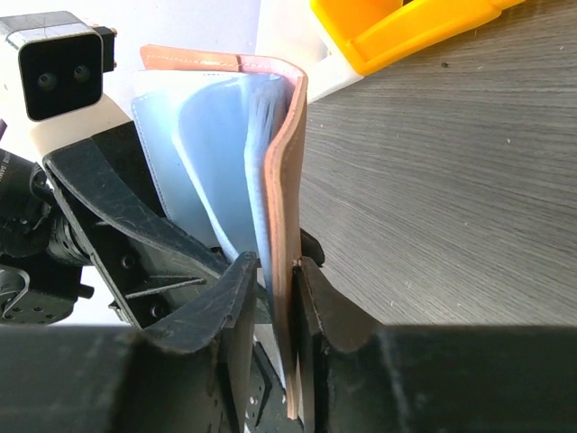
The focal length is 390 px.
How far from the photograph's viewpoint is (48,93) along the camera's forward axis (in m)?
0.183

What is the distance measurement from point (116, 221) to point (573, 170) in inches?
8.32

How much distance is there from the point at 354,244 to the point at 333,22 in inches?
6.98

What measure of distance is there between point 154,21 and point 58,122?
1.757 ft

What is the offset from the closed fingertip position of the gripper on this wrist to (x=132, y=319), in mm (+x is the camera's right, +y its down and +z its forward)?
(-73, 34, 44)

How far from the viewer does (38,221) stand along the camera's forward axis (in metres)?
0.239

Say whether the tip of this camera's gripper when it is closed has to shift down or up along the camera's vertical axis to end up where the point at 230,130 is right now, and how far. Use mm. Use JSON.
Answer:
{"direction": "up", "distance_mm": 48}

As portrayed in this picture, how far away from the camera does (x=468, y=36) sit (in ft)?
0.820

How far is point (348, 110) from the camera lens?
37.2 cm

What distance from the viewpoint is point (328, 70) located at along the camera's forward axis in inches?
12.99

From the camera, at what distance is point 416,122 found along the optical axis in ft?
0.936

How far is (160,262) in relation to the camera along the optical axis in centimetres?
18.6

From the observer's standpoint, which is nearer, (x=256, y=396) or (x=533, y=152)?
(x=533, y=152)

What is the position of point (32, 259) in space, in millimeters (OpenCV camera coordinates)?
(-179, 30, 267)

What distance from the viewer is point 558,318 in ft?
0.606

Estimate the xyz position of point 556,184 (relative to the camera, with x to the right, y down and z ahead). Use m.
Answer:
(0.131, -0.016, 0.191)

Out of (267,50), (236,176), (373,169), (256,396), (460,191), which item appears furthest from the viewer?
(256,396)

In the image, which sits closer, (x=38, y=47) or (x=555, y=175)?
(x=38, y=47)

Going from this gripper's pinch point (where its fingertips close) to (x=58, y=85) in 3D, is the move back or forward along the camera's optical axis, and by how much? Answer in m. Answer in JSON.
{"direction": "forward", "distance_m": 0.036}

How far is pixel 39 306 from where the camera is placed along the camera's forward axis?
0.915ft

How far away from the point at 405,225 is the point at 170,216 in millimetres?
180

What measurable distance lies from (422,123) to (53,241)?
26.5 cm

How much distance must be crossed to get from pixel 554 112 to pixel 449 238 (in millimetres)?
90

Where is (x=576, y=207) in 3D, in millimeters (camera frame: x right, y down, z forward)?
(135, -4, 183)

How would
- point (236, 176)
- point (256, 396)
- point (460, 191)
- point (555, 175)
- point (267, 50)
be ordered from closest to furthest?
point (236, 176) → point (555, 175) → point (460, 191) → point (267, 50) → point (256, 396)

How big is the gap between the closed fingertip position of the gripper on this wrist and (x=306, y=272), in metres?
0.034

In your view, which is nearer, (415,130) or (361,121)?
(415,130)
